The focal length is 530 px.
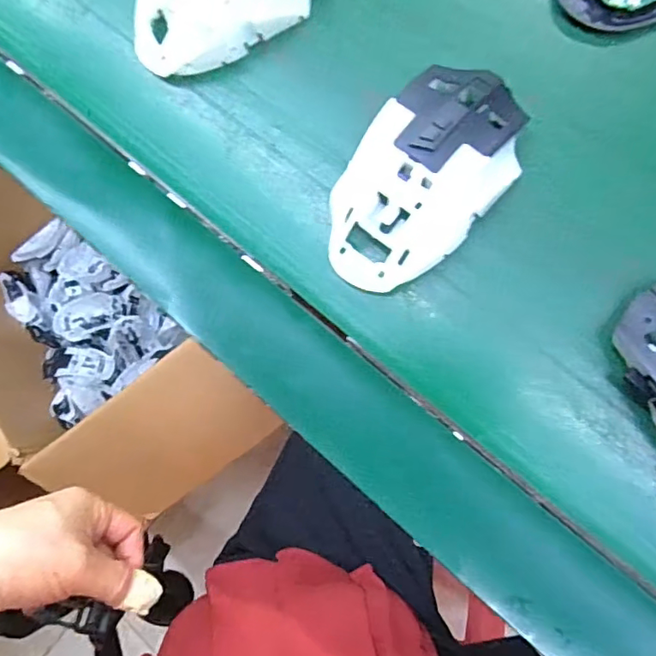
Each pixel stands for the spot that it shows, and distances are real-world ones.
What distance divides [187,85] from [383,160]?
13.7 cm

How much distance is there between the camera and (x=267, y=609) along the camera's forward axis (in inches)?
13.82

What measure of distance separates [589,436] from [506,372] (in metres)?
0.046

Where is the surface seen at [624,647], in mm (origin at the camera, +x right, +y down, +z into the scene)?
(129, 139, 228)

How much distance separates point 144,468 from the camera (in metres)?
0.658

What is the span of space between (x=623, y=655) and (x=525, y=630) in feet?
0.136

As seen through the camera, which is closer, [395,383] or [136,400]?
[395,383]

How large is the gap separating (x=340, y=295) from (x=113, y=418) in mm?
470

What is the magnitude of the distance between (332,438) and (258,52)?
0.216m

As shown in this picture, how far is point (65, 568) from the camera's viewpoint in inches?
10.78

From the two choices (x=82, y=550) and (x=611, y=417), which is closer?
(x=611, y=417)

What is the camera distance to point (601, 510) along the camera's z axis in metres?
0.236

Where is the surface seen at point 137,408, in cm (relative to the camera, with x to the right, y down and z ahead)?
(-23.0, 9.7, 63.5)

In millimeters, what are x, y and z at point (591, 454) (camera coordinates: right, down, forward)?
(120, 58, 240)

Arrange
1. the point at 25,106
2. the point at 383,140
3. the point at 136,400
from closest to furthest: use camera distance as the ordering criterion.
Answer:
1. the point at 383,140
2. the point at 25,106
3. the point at 136,400

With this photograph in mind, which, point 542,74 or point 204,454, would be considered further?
point 204,454

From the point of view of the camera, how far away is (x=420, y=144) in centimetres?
23.3

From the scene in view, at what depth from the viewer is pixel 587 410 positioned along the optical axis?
24.3 centimetres

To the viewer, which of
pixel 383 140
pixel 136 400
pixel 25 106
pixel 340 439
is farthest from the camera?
pixel 136 400

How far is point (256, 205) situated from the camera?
0.941 feet

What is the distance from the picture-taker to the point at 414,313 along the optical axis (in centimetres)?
26.2

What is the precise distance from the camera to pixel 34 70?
328 mm

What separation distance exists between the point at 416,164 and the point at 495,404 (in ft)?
0.389
